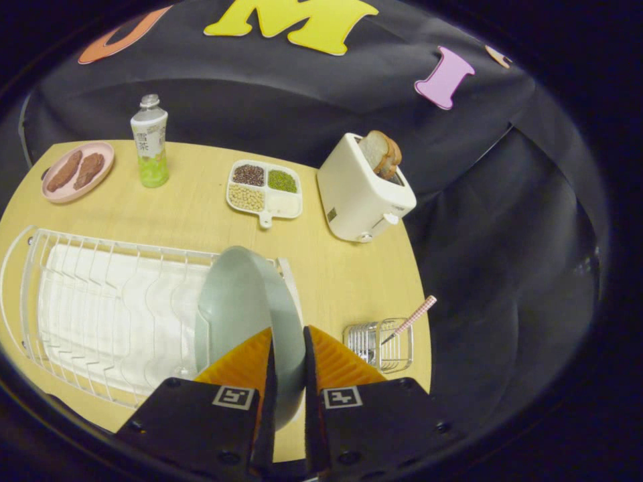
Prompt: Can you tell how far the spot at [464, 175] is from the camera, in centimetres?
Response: Approx. 74.9 cm.

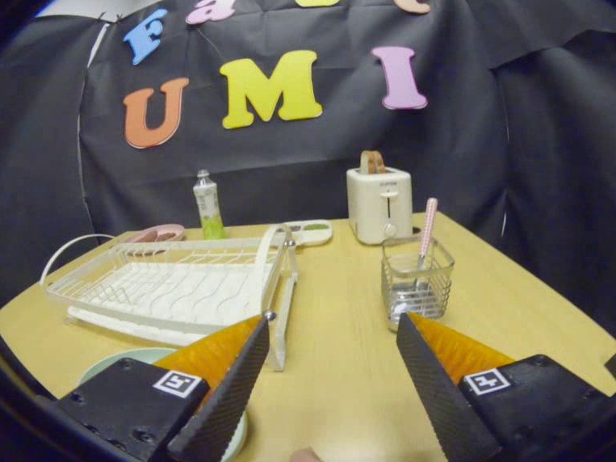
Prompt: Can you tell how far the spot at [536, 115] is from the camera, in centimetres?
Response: Approx. 50.1 cm.

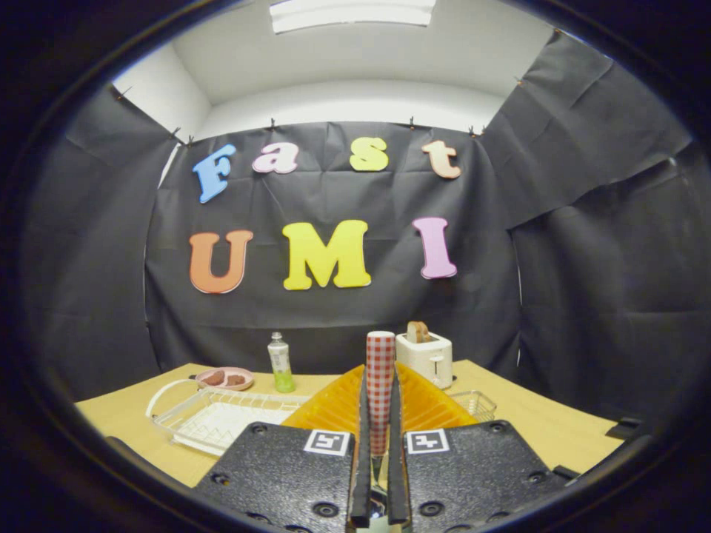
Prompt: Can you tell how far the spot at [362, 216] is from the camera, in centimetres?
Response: Approx. 99.8 cm.

